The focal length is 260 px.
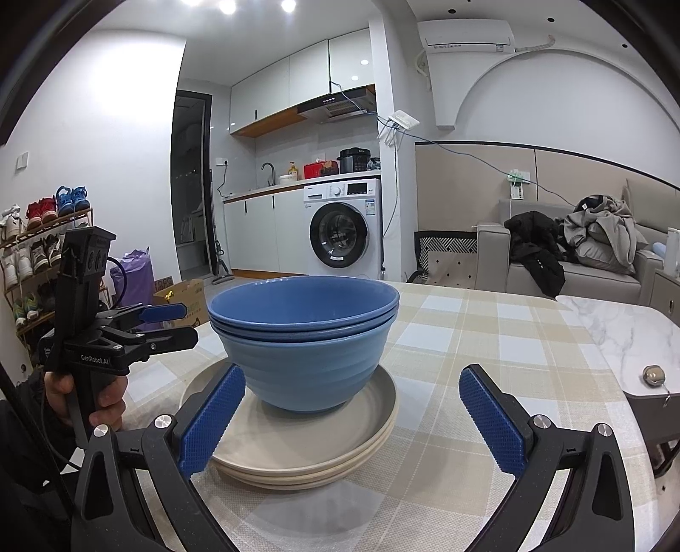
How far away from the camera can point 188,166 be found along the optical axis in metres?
2.767

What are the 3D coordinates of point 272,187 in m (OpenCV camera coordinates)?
(-0.803, -1.069, 2.400)

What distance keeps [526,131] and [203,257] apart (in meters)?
4.392

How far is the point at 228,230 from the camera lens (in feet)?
9.517

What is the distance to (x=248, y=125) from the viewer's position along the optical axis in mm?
2522

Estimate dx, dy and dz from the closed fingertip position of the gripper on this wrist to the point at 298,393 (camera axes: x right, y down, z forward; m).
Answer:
(-0.044, 0.045, 0.069)

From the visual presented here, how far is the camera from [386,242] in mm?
1994

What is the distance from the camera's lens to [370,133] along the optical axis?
2316mm

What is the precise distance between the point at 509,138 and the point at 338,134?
5.807ft

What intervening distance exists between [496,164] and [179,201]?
12.884ft

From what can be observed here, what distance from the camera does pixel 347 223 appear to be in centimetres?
211.1

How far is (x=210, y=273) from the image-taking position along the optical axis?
119.71 inches

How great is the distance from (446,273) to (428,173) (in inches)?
38.74

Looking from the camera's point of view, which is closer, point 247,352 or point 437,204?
point 247,352

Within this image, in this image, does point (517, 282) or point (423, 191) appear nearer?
point (517, 282)

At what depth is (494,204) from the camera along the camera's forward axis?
6.569 ft

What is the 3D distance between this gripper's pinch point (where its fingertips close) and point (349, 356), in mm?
65

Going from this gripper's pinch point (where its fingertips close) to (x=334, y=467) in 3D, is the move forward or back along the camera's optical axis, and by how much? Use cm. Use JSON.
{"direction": "forward", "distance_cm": 2.5}

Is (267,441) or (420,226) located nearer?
(267,441)

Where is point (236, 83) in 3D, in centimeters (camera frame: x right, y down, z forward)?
(-155.3, -281.8, 237.7)

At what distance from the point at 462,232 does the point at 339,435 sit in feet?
7.750

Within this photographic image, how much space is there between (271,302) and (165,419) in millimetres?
248

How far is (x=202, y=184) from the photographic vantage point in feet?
8.736

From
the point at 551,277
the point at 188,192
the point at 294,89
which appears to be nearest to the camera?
the point at 551,277

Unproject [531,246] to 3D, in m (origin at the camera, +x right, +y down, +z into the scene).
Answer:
(1.120, -0.290, 1.323)

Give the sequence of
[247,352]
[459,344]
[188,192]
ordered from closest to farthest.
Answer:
[247,352] → [459,344] → [188,192]

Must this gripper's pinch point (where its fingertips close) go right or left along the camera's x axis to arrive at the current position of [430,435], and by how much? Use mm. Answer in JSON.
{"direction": "right", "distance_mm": 76}
